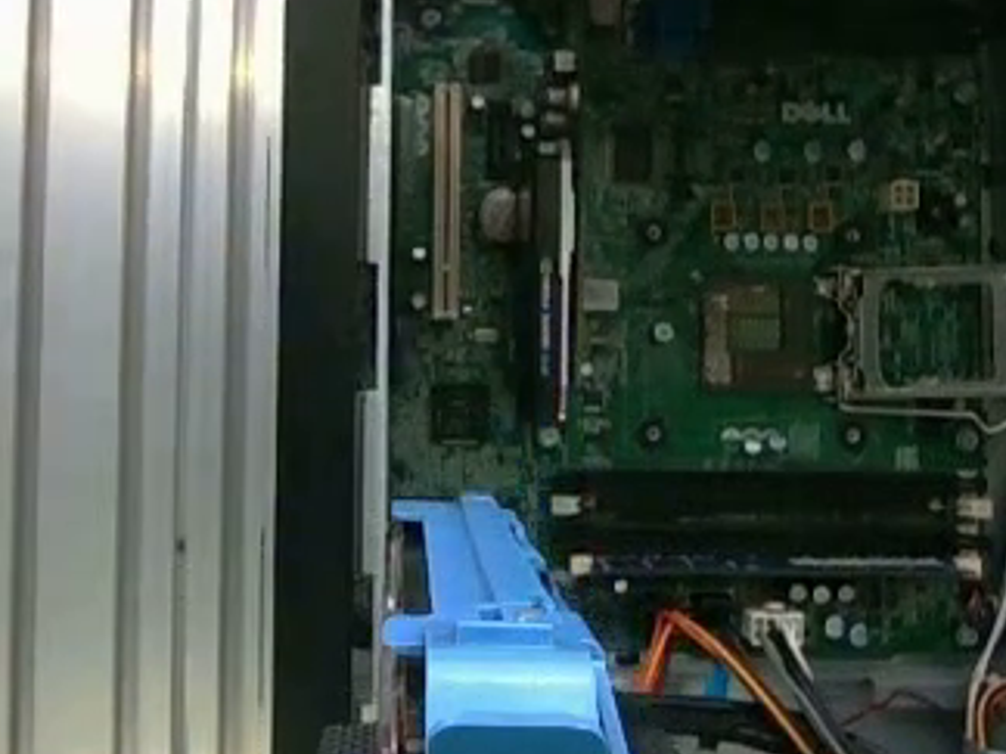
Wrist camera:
**To grasp the square chip at (759,327), what opening width is needed?**
0.042 m

**I want to know how far the square chip at (759,327) is from the camera.**
0.456 m

